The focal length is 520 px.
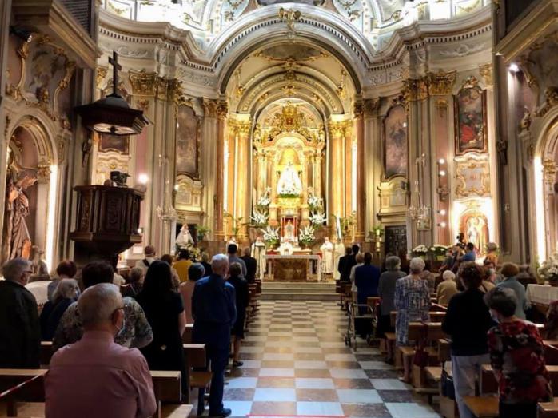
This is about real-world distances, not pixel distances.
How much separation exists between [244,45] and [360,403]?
16.2 metres

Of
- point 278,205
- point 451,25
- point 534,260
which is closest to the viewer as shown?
point 534,260

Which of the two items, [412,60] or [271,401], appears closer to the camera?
[271,401]

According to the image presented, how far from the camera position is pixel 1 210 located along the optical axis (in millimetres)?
7145

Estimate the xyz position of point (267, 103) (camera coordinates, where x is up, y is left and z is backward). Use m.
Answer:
(4.99, 0.55, -24.59)

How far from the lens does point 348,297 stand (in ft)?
37.6

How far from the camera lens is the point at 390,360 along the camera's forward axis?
699 centimetres

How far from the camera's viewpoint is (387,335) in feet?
22.4

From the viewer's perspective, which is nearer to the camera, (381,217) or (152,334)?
(152,334)

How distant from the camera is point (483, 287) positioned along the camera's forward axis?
4.78 m

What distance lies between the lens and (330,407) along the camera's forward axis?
4969 millimetres

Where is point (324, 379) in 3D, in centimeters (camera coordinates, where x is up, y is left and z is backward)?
(-198, -53, -605)

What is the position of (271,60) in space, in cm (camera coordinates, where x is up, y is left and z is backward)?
(634, 32, -2219)

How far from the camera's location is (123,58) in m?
16.2

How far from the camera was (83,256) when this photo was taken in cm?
915

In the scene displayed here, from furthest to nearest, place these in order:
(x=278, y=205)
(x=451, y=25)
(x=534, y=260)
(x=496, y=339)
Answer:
(x=278, y=205), (x=451, y=25), (x=534, y=260), (x=496, y=339)

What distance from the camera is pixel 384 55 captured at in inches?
716

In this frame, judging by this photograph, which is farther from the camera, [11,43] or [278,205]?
[278,205]

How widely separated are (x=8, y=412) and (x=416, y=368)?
4.11 meters

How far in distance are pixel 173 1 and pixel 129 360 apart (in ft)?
57.5

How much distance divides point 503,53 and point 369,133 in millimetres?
9383

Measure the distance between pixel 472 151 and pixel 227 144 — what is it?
1064 cm

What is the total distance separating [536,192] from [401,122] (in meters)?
8.58
